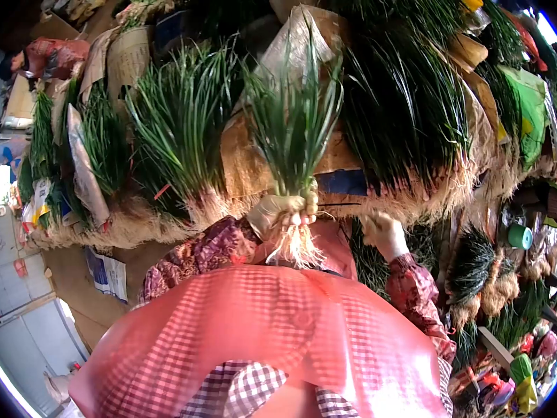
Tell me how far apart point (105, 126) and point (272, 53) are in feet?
2.29

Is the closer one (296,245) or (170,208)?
(296,245)

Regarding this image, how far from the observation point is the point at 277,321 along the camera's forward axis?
0.19 m

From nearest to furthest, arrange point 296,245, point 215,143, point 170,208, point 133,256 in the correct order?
point 296,245, point 215,143, point 170,208, point 133,256

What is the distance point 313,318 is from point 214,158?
1.365 feet

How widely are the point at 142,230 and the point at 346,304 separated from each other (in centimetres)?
92.7

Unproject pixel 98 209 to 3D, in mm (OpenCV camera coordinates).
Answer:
(-768, 4, 668)

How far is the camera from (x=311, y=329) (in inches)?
7.20

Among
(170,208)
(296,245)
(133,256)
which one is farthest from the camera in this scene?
(133,256)

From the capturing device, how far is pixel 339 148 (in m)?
0.52

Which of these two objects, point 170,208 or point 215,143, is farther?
point 170,208

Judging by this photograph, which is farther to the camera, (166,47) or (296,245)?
(166,47)

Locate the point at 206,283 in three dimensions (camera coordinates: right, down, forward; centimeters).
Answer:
(-9.0, 9.4, 24.7)

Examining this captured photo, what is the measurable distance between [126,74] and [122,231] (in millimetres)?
649

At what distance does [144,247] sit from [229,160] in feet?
4.72

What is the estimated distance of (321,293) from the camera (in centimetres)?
23.0

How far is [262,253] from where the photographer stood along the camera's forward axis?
15.53 inches

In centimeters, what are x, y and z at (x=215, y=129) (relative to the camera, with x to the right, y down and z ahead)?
(-14.5, -18.5, 45.8)

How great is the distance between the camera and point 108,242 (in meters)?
0.87

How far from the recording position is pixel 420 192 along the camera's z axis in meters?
0.46

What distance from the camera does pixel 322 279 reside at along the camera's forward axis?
26.8 centimetres

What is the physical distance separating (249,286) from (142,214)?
71.5cm

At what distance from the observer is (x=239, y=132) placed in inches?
19.31
